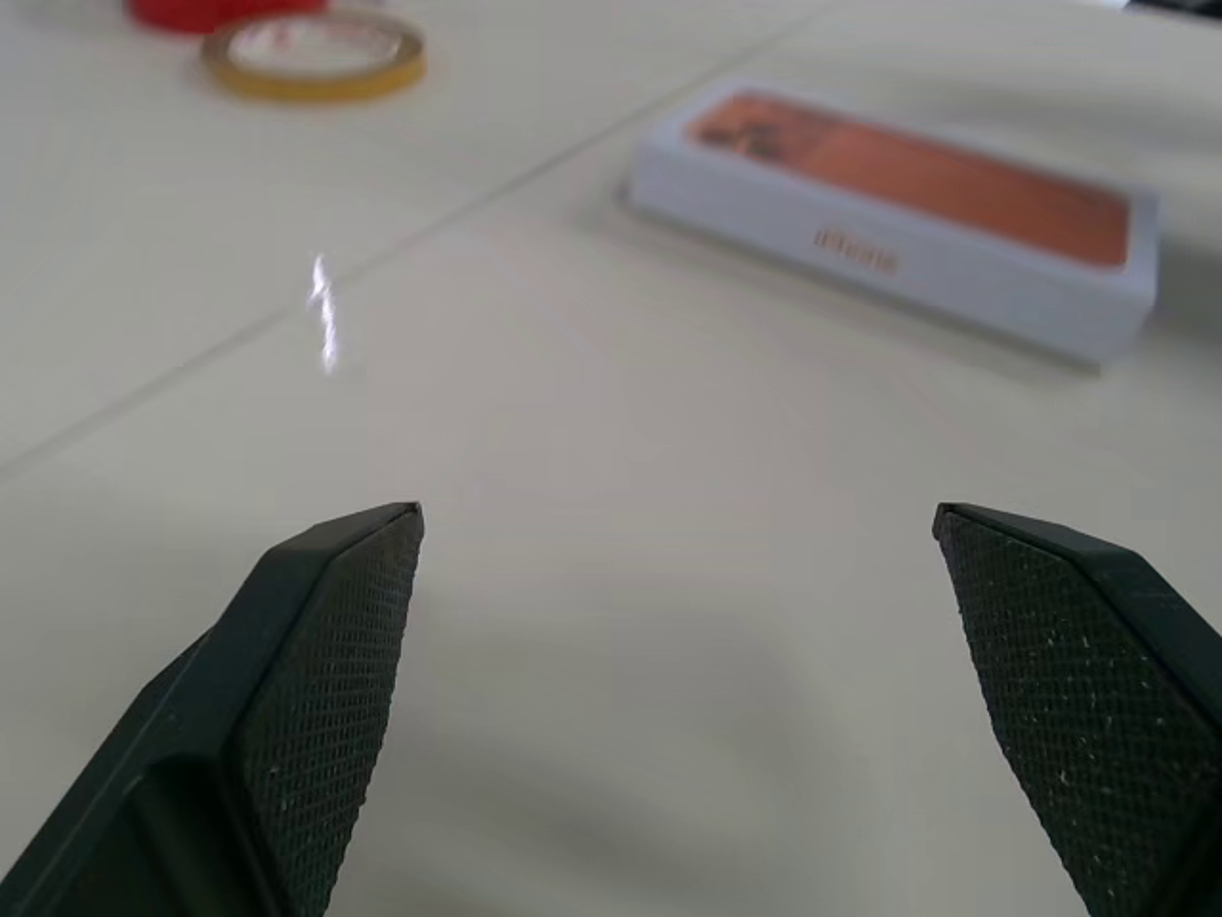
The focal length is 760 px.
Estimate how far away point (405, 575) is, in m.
0.097
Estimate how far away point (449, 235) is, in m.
0.273
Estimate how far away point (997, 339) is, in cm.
25.7
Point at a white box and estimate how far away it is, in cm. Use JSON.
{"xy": [896, 247], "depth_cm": 25.4}
